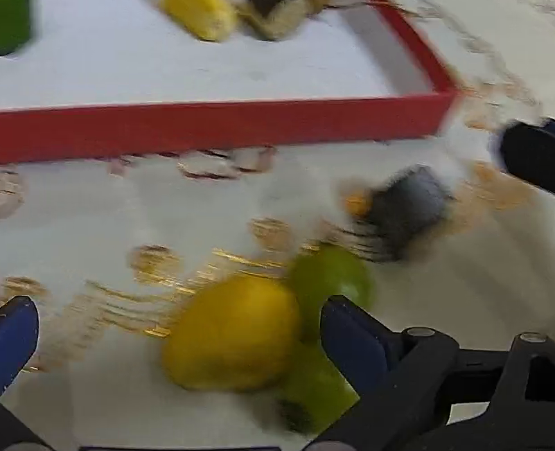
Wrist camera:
(1) Please report the distance between the lens and the yellow fruit at pixel (231,334). Give it in mm. Return JSON.
Solution: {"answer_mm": 154}
(2) Find the depth of pixel (204,13). Give it in mm. Return JSON.
Solution: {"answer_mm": 287}
(3) Of the two, pixel (499,224) and pixel (26,262), which one is farther back? Return JSON.
Solution: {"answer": "pixel (499,224)"}
